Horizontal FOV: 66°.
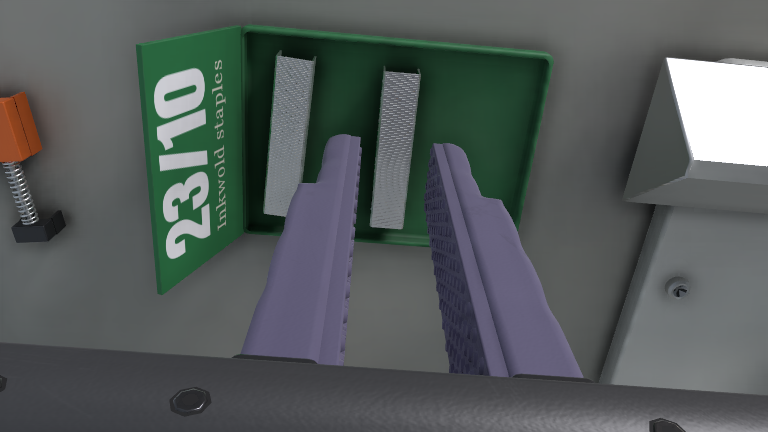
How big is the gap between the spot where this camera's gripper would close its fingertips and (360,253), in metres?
0.05

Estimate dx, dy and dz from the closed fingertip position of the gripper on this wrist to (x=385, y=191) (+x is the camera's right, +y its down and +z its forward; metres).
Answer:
(-0.003, 0.006, 0.016)

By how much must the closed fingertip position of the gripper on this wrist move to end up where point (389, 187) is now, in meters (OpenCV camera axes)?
(-0.001, 0.005, 0.015)

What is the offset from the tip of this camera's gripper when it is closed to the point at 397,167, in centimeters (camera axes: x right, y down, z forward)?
(0.2, -0.2, 1.2)

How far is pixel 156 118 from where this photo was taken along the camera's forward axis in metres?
0.17

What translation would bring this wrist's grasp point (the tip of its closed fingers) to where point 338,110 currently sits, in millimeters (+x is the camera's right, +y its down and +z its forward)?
(-20, -24, 12)

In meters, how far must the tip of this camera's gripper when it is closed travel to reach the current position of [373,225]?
0.03

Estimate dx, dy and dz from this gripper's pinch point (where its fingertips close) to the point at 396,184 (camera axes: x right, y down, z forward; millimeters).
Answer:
(1, 4, 15)

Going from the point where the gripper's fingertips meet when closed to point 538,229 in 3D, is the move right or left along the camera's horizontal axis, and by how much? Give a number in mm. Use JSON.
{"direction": "right", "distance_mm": 60}

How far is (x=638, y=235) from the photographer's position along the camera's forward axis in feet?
0.81

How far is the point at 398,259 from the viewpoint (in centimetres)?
25.0

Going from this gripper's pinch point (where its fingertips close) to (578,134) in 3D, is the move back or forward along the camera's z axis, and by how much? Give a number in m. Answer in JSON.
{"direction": "forward", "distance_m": 0.020}

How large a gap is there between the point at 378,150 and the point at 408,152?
1.1cm

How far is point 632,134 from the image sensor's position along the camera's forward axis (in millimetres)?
228

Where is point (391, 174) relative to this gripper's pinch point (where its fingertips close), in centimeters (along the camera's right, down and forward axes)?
(0.0, 0.0, 1.3)

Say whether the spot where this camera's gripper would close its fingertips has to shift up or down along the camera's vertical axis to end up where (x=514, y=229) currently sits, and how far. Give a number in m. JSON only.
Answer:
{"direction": "down", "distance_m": 0.019}

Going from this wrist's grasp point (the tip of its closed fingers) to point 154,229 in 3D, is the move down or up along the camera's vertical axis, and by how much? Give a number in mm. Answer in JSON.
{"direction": "down", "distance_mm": 20}

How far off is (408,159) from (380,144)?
0.039 ft

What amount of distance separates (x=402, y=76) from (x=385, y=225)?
58 millimetres

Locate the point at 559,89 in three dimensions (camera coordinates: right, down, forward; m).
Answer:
(0.065, -0.047, 0.220)
